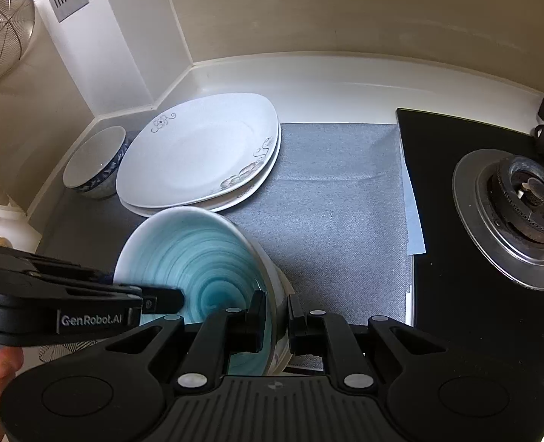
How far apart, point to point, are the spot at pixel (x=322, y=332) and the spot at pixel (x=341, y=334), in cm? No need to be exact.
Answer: 1 cm.
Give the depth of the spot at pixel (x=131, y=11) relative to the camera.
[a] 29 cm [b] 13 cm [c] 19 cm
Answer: a
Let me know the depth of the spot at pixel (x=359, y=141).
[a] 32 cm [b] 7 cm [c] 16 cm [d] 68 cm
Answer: a
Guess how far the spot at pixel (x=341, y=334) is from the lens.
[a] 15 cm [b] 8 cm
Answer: b
